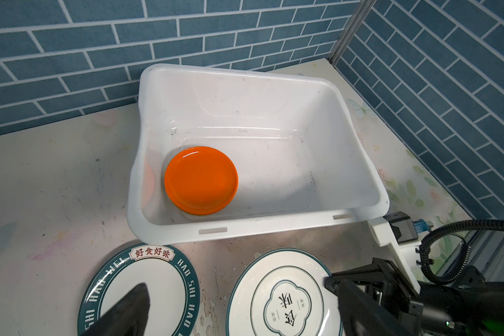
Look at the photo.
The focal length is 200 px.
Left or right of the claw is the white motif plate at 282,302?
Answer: Right, judging by the image.
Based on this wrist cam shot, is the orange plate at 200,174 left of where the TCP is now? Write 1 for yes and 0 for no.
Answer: 1
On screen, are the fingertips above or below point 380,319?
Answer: The fingertips appear above point 380,319 in the picture.
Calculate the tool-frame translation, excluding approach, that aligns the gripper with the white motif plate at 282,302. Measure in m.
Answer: Shift 0.065 m right and 0.213 m down.
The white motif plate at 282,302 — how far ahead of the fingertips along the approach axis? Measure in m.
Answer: Approx. 0.130 m.
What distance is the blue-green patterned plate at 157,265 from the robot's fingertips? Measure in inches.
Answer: Distance is 12.5 in.
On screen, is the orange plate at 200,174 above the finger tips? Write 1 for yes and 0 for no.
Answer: 1.
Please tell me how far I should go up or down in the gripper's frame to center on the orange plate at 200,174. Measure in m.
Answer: Move the gripper 0.098 m down.
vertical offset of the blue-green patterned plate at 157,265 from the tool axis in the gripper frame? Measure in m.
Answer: Move the gripper 0.205 m down.
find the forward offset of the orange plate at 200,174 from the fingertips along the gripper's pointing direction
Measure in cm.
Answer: About 32.1 cm along the axis.
